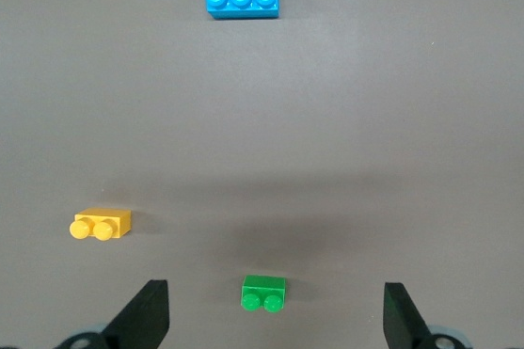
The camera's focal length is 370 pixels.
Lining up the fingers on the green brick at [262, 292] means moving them 4.6 centimeters to the left and 17.3 centimeters down.
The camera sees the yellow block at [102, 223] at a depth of 49.5 centimeters.
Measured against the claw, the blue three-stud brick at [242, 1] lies left.
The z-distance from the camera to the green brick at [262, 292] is 52.9 centimeters.
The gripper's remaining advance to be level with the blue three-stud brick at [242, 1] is 31.8 centimeters.
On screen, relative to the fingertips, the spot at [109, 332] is lower.
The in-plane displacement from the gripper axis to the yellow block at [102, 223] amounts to 26.2 centimeters to the left and 6.5 centimeters down.
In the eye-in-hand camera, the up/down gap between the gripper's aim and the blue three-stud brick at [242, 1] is 22.6 centimeters up.
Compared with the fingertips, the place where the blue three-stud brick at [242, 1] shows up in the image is higher.
